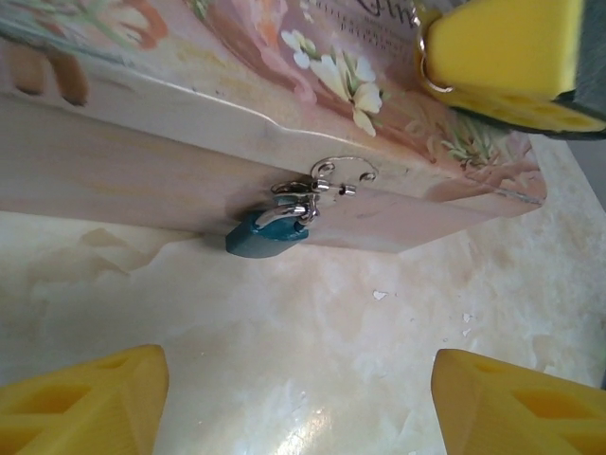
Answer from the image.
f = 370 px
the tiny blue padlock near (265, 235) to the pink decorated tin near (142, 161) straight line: 5 cm
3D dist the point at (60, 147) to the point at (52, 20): 3 cm
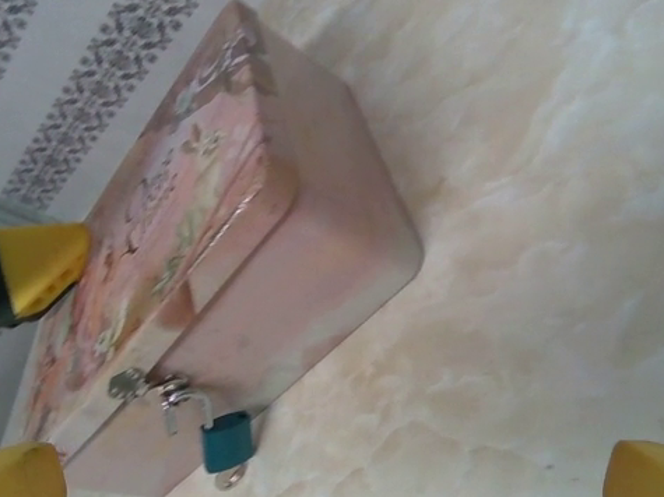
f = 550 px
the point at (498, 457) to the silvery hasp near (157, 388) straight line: 15 cm
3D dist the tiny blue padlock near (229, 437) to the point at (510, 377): 14 cm
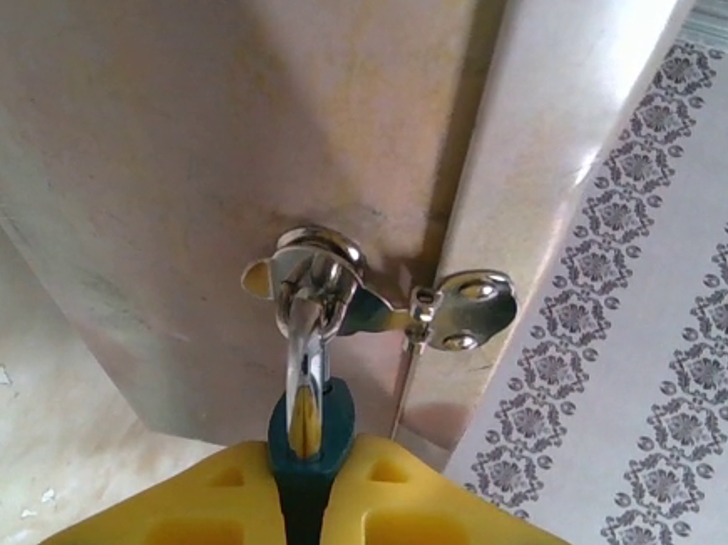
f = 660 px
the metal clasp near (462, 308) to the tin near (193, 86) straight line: 4 cm
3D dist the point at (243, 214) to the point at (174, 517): 4 cm
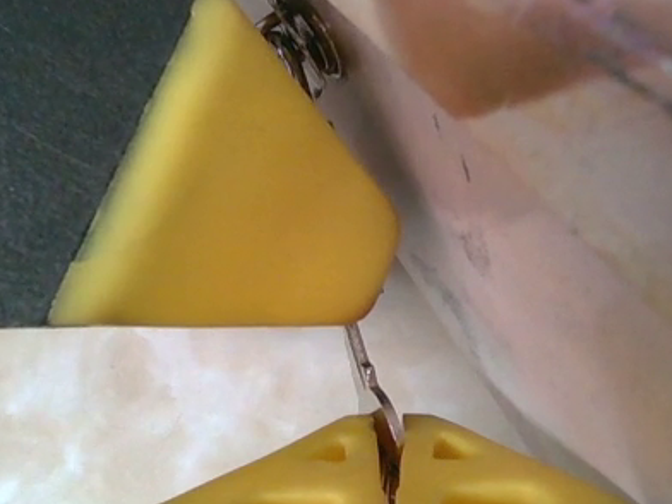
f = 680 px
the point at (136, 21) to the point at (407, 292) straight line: 12 cm
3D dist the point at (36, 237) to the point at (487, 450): 5 cm
